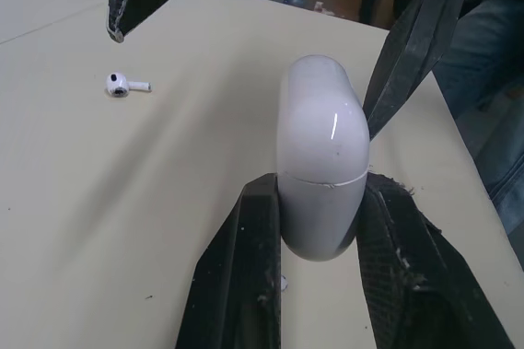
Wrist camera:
Q1. Need the earbud case at pixel 320,119's length.
A1. 51 mm.

Q2. What would you say the width of the earbud case at pixel 320,119 is?
A2. 20 mm.

